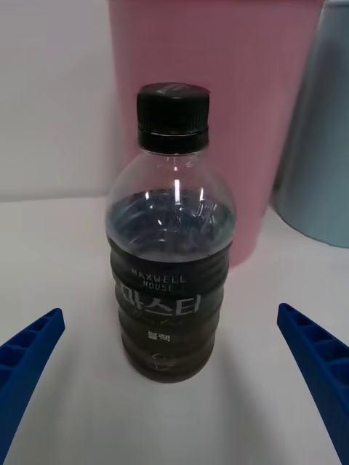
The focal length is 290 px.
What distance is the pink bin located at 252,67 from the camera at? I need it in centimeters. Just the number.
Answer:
18.0
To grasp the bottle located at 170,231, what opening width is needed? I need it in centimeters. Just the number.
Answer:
6.1
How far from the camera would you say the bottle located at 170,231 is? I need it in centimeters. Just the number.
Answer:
12.3
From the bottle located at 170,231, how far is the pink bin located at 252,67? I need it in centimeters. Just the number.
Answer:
13.0
